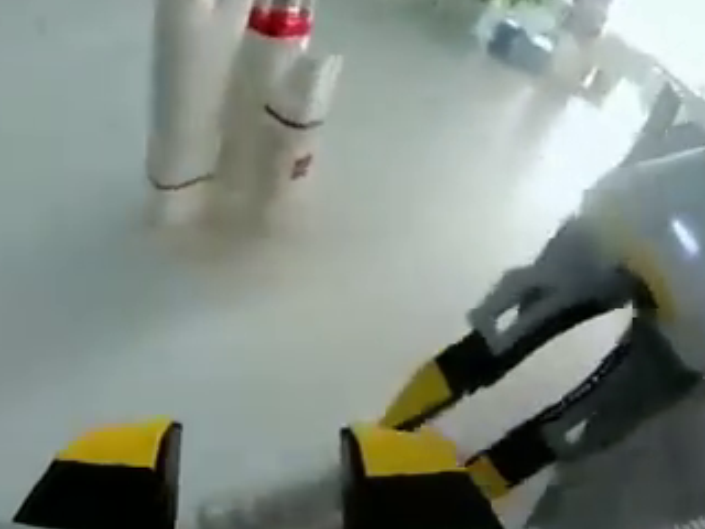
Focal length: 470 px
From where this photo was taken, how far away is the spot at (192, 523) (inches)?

About 6.5in.

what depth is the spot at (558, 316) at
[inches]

About 7.0in.

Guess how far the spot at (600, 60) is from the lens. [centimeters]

About 86.9cm.

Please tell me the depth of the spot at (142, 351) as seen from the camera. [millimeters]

About 208mm.

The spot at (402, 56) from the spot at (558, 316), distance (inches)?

About 21.3in.

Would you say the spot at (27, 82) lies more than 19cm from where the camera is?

Yes.

